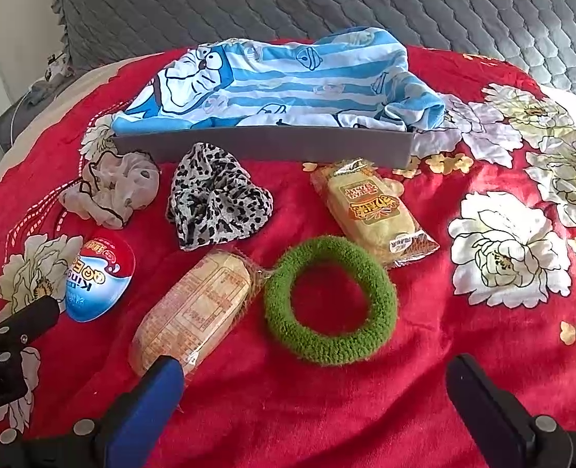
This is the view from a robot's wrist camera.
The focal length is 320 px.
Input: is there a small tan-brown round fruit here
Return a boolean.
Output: False
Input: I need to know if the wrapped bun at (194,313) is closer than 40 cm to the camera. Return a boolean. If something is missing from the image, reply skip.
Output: True
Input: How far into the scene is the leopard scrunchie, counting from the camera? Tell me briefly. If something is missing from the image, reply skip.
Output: About 21 cm.
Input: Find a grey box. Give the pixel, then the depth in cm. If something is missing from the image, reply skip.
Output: (264,145), 27 cm
